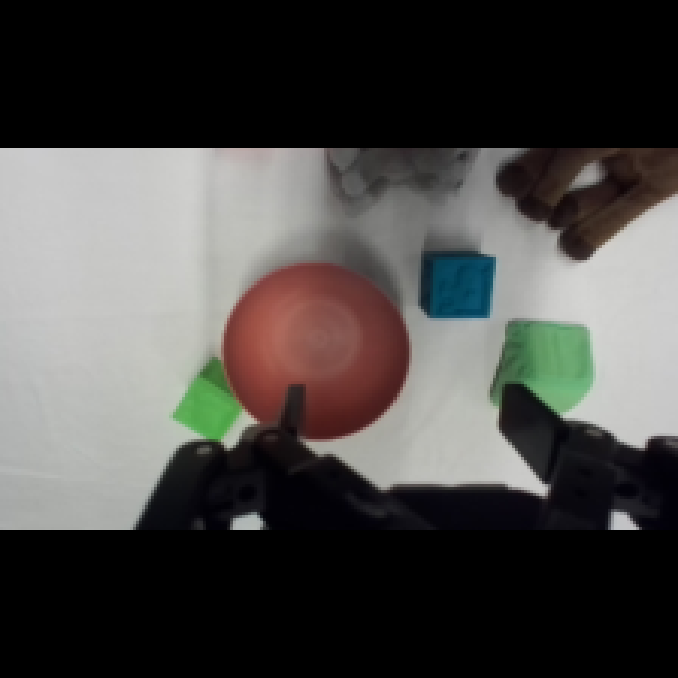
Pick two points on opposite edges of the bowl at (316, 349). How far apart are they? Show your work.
Real span ≈ 17.9 cm
Edge pixels: (228, 318), (405, 381)
Span in the image = √((405 − 228)² + (381 − 318)²) = 188 px
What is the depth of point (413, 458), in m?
0.45
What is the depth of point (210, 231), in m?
0.37
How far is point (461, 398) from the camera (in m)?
0.42
